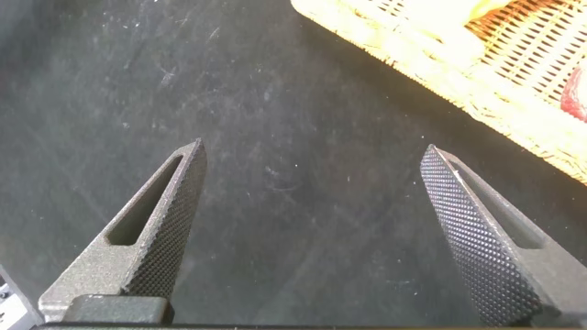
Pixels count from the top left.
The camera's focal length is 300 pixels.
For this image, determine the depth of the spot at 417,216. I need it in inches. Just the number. 9.9
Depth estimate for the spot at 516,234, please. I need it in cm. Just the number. 9.1
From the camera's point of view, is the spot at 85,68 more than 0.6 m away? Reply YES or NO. NO
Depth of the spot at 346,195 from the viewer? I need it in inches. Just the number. 10.6
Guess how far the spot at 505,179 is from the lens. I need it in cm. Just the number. 23.6
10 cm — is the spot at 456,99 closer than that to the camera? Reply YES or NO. NO
